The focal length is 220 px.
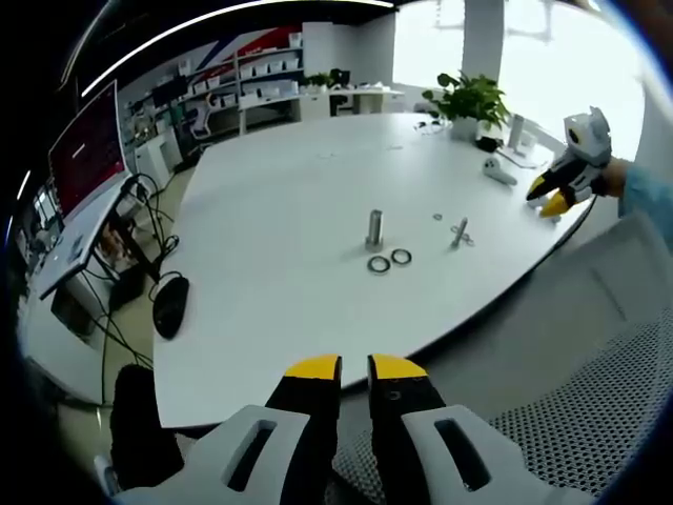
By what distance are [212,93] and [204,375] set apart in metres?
5.92

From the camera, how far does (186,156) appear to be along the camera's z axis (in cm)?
311.0

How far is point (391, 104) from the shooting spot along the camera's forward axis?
2965mm

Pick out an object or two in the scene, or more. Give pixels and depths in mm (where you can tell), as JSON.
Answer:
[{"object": "potted plant", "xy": [464, 98], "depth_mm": 708}, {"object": "table", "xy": [273, 210], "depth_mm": 451}, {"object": "blue sleeve", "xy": [644, 195]}]

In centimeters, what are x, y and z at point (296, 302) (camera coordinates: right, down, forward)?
(-7.5, 6.6, 30.0)

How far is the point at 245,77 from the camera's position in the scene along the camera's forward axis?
11.388ft

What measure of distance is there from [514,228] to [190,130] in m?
5.14

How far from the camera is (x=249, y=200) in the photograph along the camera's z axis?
487mm

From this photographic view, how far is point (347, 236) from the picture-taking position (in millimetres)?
391

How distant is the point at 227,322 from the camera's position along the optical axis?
0.27 meters

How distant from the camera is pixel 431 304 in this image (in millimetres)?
292

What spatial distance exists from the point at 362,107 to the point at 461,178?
3423 millimetres

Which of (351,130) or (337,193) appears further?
(351,130)

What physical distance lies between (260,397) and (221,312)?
0.14 metres

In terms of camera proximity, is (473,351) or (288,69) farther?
(288,69)

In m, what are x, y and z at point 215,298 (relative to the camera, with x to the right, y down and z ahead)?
(-0.213, 0.068, 0.301)

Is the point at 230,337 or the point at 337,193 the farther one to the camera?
the point at 337,193

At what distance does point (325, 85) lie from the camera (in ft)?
8.84
